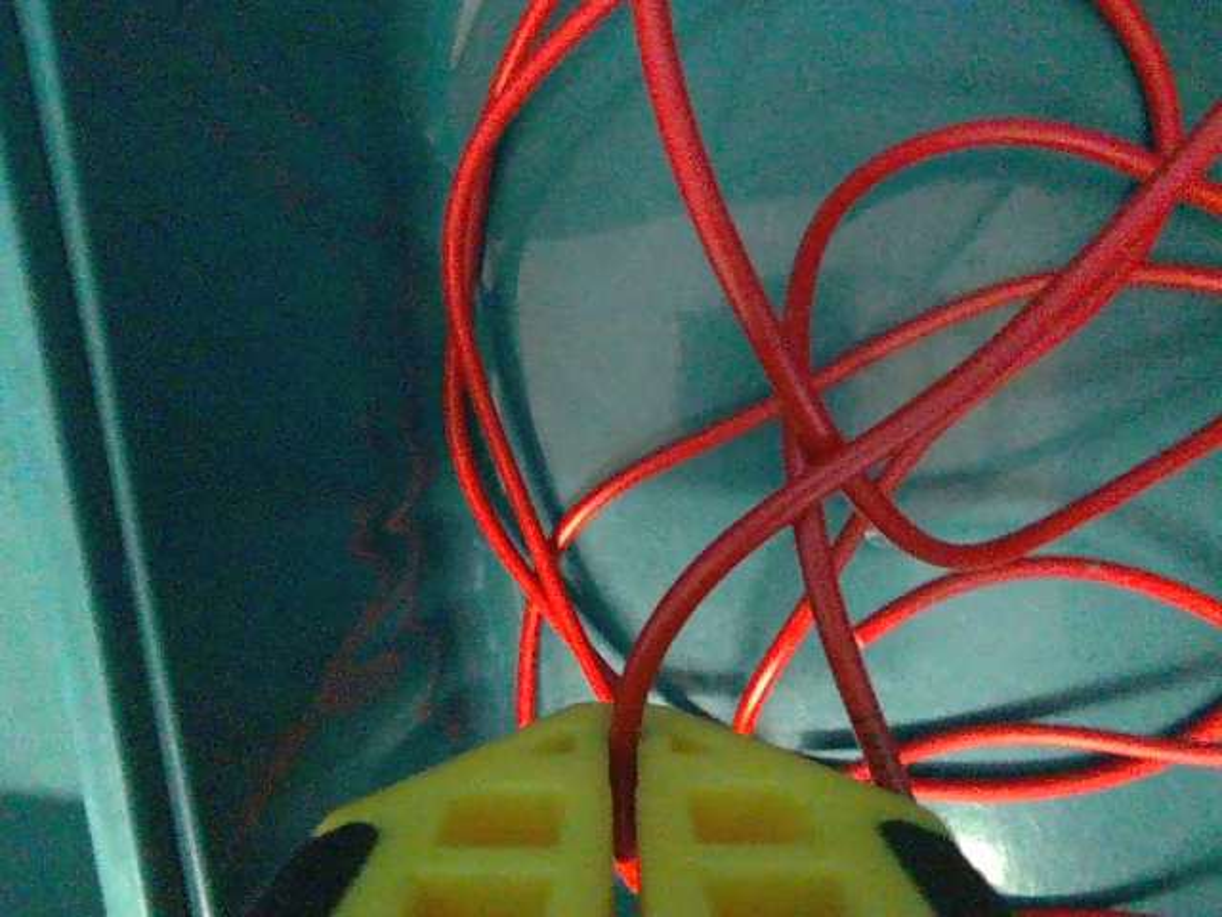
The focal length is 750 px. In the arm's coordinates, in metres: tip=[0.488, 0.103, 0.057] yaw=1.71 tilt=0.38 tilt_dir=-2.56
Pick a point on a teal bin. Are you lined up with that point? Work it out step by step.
Teal bin: pixel (289, 383)
Where the gripper would land: (660, 640)
Offset right in the picture ~ -0.042 m
Offset up in the picture ~ 0.045 m
Picture right, in the arm's axes = (cos(yaw), sin(yaw)) = (cos(1.71), sin(1.71)) = (-0.139, 0.990)
Picture up, in the arm's axes = (-sin(yaw), cos(yaw)) = (-0.990, -0.139)
Move = offset right * picture right + offset up * picture up = -0.042 * (-0.139, 0.990) + 0.045 * (-0.990, -0.139) = (-0.039, -0.048) m
Goal = tip + move = (0.488, 0.103) + (-0.039, -0.048) = (0.449, 0.055) m
Length of the move = sqrt((-0.039)**2 + (-0.048)**2) = 0.062 m
Lined up (within 0.02 m)? 0.062 >= 0.02, so no
